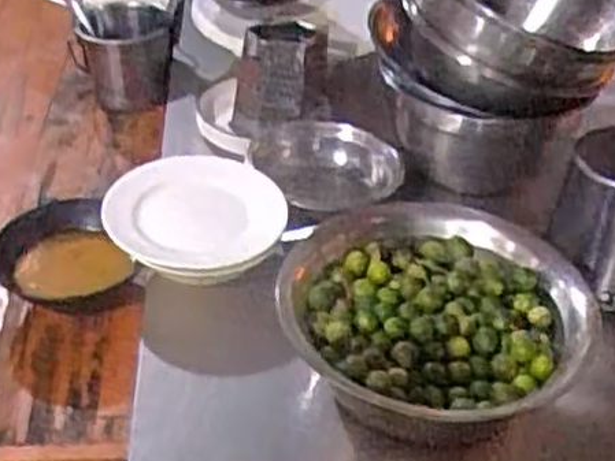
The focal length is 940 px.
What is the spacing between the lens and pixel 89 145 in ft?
4.33

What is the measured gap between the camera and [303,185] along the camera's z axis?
3.821 feet

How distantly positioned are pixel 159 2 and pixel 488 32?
635mm

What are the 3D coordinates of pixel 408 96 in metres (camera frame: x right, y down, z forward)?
(0.114, -0.152, 1.059)

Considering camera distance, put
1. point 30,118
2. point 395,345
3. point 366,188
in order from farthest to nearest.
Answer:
point 30,118
point 366,188
point 395,345

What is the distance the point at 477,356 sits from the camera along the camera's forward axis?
0.83 metres

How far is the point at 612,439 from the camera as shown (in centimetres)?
84.1

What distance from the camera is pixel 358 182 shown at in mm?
1141

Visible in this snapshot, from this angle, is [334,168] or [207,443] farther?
[334,168]

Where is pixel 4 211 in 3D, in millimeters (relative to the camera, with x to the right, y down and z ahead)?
(-385, -25, 1198)

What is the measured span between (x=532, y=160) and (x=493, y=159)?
4.2 centimetres

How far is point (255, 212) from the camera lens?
992mm

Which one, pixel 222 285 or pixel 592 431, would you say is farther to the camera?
pixel 222 285

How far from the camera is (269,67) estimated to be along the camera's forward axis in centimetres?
116.6

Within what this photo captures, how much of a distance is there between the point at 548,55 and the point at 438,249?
0.23 m

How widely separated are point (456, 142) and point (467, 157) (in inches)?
0.83

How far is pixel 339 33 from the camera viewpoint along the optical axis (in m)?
1.30

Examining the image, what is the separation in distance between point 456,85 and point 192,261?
342 mm

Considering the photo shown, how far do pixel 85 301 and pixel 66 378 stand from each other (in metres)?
0.11

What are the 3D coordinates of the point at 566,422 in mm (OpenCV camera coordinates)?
(231, 171, 847)

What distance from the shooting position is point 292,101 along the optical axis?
1174 millimetres

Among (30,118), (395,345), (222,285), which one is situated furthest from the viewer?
(30,118)

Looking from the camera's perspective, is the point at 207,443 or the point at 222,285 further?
the point at 222,285
